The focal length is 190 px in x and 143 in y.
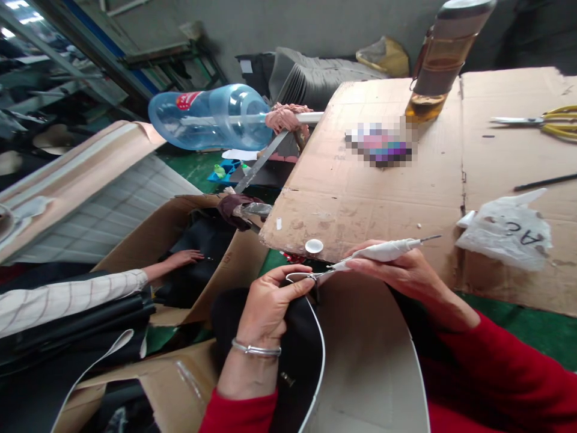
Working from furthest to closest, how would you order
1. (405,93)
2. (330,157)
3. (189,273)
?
(189,273)
(405,93)
(330,157)

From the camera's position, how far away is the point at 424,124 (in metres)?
0.395

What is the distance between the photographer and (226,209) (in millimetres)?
445

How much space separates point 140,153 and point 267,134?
0.637 meters

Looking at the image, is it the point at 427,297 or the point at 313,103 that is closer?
the point at 427,297

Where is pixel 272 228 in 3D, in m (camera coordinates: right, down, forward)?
(-0.030, 0.032, 0.375)

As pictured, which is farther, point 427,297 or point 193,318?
point 193,318

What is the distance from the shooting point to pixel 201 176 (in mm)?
1673

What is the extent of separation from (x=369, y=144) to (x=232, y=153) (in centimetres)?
138.4

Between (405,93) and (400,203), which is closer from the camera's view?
(400,203)

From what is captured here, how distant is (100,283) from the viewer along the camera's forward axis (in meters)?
0.556

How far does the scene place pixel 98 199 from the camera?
892 millimetres

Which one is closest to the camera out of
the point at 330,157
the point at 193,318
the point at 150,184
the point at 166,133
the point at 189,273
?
the point at 330,157

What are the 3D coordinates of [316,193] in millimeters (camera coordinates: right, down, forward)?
(60, -62, 384)

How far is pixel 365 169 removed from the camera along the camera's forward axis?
1.236ft

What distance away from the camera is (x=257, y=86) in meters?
1.390

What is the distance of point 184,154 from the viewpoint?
77.72 inches

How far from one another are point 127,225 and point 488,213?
133.7 centimetres

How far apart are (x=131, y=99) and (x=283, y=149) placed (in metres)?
2.034

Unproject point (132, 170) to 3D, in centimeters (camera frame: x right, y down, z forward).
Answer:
(-71.2, -28.0, 93.8)

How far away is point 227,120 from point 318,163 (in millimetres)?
370

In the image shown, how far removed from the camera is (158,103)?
687 mm

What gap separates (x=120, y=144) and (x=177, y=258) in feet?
2.802
